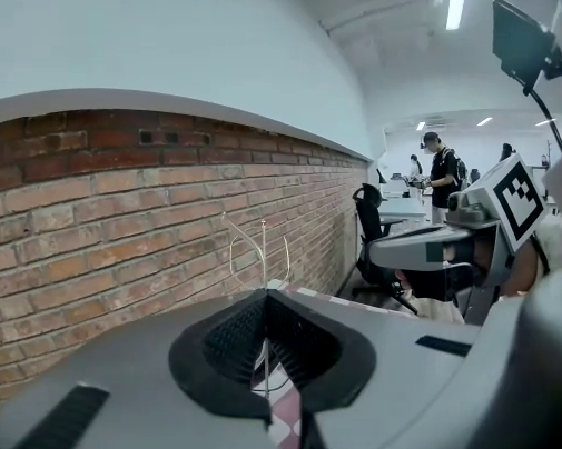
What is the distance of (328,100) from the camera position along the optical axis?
3.182ft

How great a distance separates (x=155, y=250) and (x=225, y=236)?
0.780 ft

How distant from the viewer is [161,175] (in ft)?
1.26

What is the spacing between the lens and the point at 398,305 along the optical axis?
4.519 ft

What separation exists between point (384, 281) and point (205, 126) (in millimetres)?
1482

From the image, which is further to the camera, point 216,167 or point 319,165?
point 319,165

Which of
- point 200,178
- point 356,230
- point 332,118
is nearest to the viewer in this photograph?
point 200,178

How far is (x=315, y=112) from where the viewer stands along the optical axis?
80.5cm

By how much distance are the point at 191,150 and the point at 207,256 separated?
13.63 inches

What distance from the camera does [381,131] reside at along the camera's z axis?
91.73 inches

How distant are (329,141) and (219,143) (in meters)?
0.75

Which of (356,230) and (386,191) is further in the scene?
(386,191)

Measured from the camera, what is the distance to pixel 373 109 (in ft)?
7.41

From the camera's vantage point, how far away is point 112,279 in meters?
0.30

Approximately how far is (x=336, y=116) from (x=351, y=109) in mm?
630

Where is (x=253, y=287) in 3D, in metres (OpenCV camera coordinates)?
(-0.115, 0.271, 0.698)

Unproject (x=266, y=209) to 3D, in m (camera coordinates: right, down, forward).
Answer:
(-0.063, -0.066, 0.736)

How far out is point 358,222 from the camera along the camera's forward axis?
6.617 ft

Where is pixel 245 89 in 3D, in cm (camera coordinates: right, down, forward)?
(-10.3, -41.9, 41.9)

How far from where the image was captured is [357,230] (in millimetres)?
2071

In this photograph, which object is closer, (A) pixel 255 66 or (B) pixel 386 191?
(A) pixel 255 66

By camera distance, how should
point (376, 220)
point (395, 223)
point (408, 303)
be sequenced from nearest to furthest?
point (376, 220) → point (408, 303) → point (395, 223)

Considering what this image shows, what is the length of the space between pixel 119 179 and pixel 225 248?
39.3 cm
